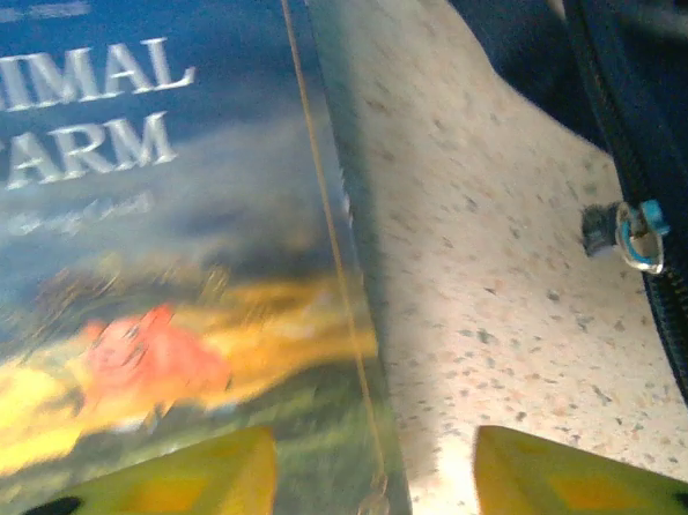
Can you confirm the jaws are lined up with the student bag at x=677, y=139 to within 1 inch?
No

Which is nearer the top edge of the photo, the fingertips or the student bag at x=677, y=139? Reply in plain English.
The student bag at x=677, y=139 is nearer the top of the photo than the fingertips.

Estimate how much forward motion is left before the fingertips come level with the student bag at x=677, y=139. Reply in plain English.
The approach-axis offset between the TCP and the student bag at x=677, y=139 is 0.7 inches.

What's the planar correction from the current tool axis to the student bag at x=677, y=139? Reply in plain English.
The in-plane displacement from the gripper axis to the student bag at x=677, y=139 amounts to 2.2 inches right and 2.3 inches up.

